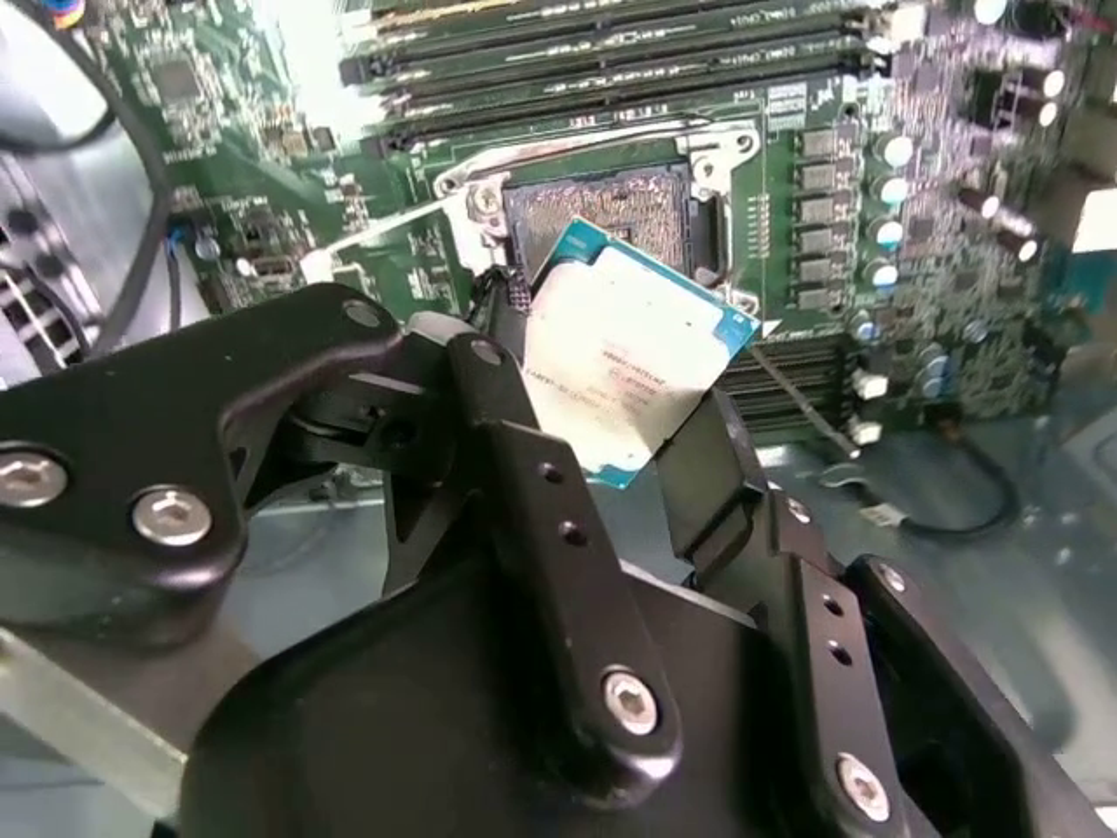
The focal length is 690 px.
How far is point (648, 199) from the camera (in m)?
0.222
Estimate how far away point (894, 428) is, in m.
0.273
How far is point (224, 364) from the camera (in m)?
0.084
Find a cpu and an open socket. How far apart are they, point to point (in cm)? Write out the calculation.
Cpu: at (627, 341), depth ~ 14.8 cm
Open socket: at (603, 199), depth ~ 22.3 cm
Offset across the image ~ 5.3 cm
Depth offset = 22.3 - 14.8 = 7.5 cm
Distance = sqrt(offset across the image**2 + depth offset**2) = sqrt(5.3**2 + 7.5**2) = 9.2 cm
